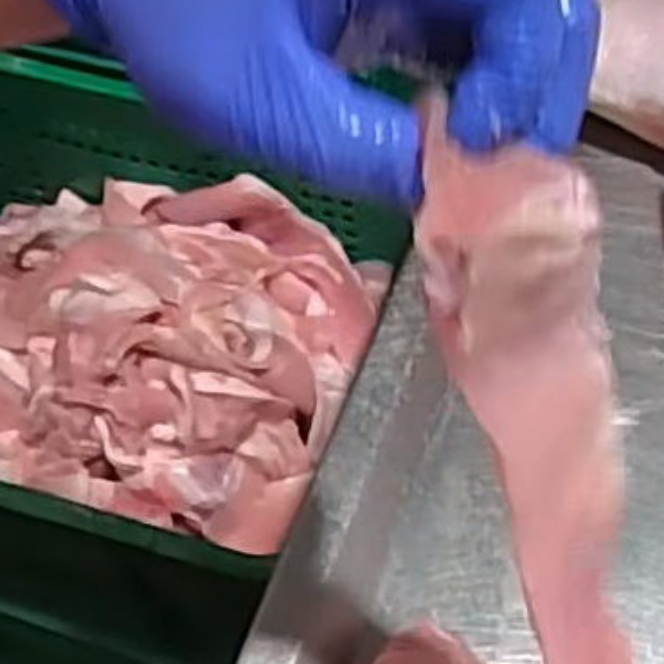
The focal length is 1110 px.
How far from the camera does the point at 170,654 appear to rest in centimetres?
85.4

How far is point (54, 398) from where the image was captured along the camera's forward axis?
32.59 inches

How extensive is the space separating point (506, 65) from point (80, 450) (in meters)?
0.658

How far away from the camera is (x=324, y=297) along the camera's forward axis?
927 mm

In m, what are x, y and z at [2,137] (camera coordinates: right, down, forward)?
(-0.281, -0.166, 0.980)

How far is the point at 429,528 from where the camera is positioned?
1.912ft

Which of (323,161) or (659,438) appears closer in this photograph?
(323,161)

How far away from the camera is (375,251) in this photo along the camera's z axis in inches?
37.89

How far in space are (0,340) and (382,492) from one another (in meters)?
0.466

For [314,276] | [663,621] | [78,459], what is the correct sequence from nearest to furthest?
[663,621], [78,459], [314,276]

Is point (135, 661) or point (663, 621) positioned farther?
point (135, 661)

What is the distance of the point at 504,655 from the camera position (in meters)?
0.547

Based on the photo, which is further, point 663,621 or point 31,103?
point 31,103

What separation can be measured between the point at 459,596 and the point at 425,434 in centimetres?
9.2

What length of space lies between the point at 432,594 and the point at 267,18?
0.393 metres

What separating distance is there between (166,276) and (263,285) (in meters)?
0.081

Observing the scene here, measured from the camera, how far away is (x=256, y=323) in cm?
86.3

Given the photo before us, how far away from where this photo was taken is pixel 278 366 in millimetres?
856

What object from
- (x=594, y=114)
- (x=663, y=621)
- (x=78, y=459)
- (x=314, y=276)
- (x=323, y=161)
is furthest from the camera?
(x=314, y=276)

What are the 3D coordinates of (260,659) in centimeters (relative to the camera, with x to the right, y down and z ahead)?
(-3.5, 15.8, 53.1)

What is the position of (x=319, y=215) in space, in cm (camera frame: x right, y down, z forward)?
(-1.0, -9.8, 93.7)

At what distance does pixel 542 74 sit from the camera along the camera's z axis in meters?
0.236

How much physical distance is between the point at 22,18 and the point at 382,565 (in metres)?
0.348
